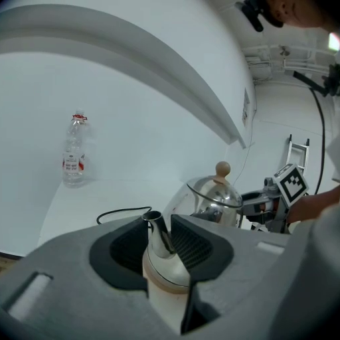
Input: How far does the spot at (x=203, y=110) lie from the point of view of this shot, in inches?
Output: Approximately 30.3 in.
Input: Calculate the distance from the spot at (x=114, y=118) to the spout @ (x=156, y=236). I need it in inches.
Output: Approximately 19.7 in.
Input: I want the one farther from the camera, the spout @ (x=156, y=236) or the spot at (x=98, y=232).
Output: The spout @ (x=156, y=236).
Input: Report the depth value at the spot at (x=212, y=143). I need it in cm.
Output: Approximately 102.4 cm.
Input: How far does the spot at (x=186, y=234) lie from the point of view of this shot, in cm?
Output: Approximately 7.6 cm.
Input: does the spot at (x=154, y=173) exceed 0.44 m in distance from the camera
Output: Yep.
